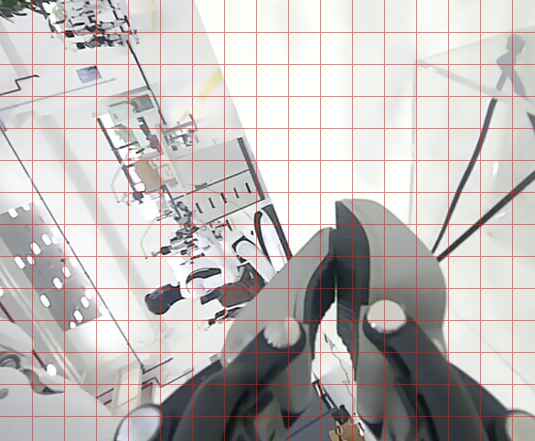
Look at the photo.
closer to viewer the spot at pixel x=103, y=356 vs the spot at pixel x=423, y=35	spot at pixel x=423, y=35
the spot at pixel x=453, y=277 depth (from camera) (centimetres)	20.4
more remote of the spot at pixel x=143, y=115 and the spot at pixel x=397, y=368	spot at pixel x=143, y=115
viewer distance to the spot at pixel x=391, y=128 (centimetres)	21.1
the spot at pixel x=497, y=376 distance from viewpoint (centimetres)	20.0
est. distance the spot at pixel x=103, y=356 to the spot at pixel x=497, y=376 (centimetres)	919.2
